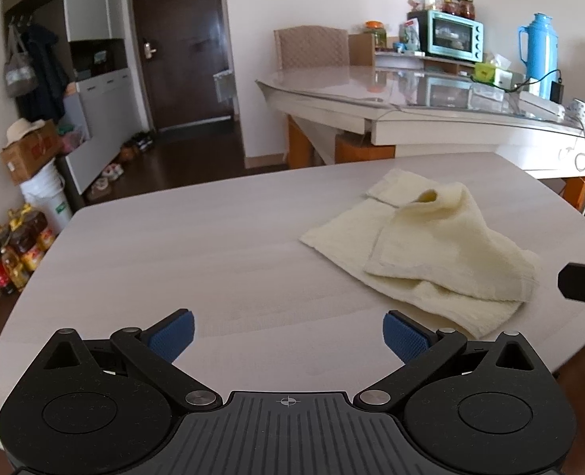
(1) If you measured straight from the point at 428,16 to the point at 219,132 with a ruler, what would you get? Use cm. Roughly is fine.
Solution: 220 centimeters
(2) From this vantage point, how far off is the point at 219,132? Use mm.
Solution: 2790 millimeters
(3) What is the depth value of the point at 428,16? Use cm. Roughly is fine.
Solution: 123 centimeters
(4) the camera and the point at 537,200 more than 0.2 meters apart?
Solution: yes
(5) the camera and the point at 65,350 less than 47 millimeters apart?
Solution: no
